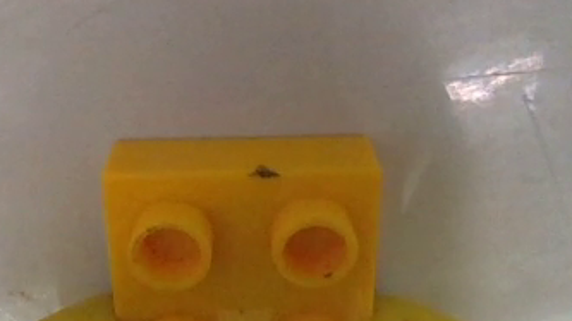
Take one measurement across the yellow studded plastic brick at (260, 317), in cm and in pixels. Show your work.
True size ≈ 3.1 cm
Opposite edges: (117, 317), (370, 317)
Size in the image = 370 - 117 = 253 px
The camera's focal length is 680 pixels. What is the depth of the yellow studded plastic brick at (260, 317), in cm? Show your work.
Distance from the camera = focal length * true size / size in the image = 680 * 3.1 / 253 = 8.3 cm
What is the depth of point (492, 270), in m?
0.09
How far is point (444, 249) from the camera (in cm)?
8.9
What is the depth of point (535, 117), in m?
0.08
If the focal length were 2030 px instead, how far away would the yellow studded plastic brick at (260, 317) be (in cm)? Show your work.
Distance from the camera = focal length * true size / size in the image = 2030 * 3.1 / 253 = 24.9 cm
